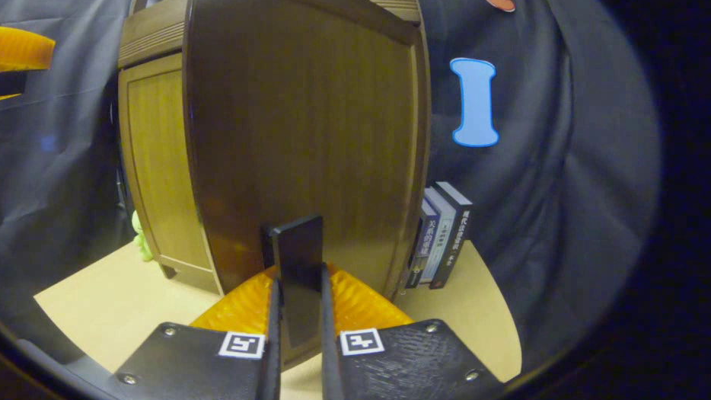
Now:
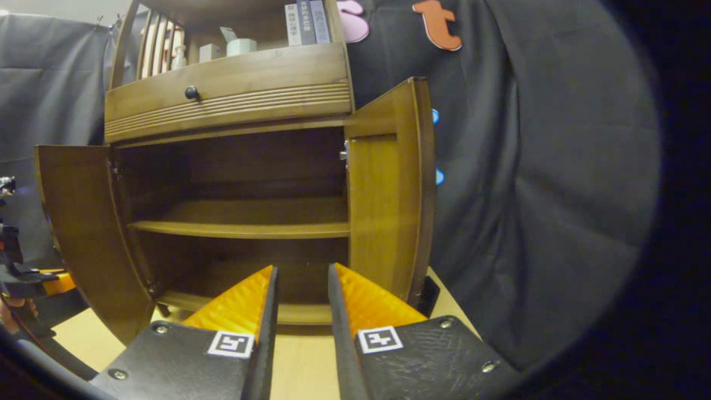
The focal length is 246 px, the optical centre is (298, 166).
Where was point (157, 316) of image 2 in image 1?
[161, 275]
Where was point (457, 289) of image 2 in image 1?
[493, 270]
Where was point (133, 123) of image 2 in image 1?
[152, 40]
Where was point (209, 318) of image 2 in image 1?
on the gripper
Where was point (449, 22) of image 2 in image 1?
out of view
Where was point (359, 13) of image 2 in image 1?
out of view
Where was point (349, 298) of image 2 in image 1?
on the gripper
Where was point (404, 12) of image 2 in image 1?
out of view
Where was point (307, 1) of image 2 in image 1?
out of view
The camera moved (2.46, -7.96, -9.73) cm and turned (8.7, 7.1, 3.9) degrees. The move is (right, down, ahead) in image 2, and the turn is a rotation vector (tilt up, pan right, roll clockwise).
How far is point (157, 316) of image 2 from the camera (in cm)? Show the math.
Same point in image 1: (161, 275)
Lens distortion: too large to triangulate
Depth by eye ≈ 51.5 cm
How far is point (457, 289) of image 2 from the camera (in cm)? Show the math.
Same point in image 1: (493, 270)
Lens distortion: too large to triangulate
Depth by eye ≈ 75.6 cm
